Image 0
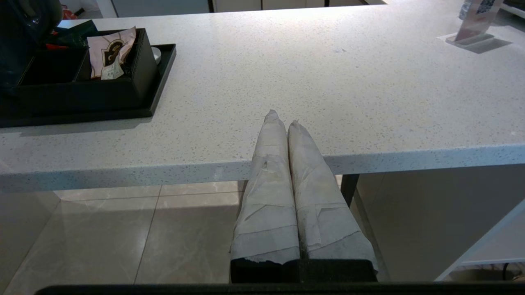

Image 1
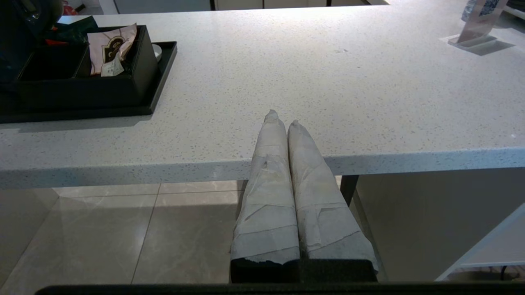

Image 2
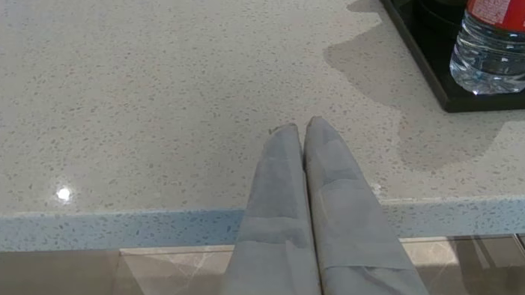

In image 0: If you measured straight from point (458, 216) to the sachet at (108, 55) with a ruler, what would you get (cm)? Around 80.5 cm.
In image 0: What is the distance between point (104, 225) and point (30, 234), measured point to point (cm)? Around 30.2 cm.
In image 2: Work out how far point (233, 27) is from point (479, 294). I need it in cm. Around 107.1 cm.
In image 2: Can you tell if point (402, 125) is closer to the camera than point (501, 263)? Yes.
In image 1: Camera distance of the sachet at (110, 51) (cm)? Around 38.1 cm.
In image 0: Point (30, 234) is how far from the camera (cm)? Around 116.0 cm.
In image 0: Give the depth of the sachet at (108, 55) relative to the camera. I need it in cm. Around 38.5 cm.
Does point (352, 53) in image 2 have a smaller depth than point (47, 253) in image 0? Yes.
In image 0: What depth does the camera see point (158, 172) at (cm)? Around 31.3 cm.
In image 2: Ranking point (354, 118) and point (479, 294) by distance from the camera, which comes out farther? Point (479, 294).
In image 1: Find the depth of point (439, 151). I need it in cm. Around 31.9 cm.
